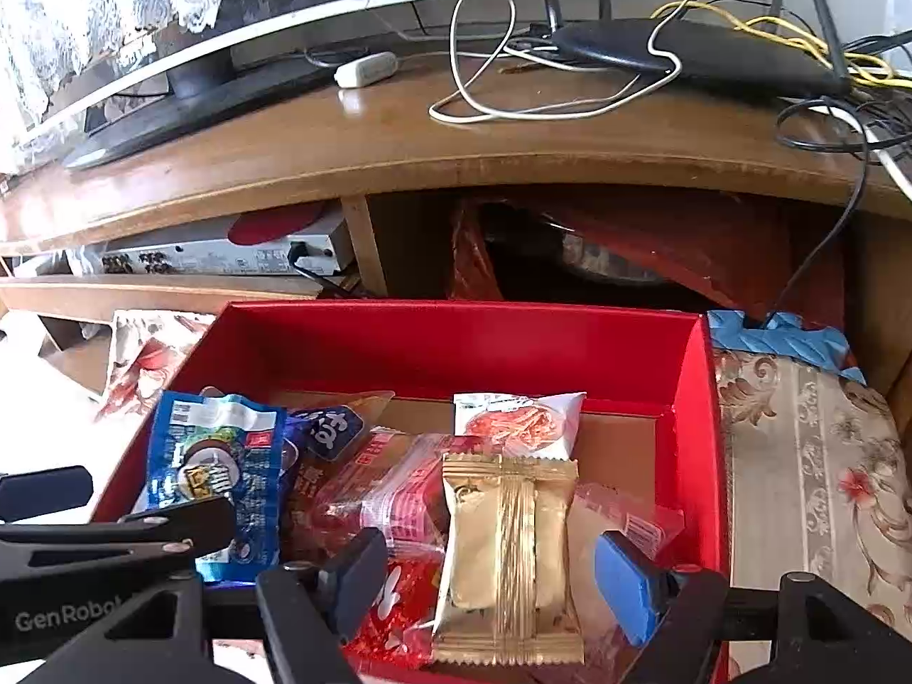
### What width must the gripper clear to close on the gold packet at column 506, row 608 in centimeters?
4.2

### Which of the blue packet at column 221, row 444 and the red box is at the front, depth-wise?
blue packet

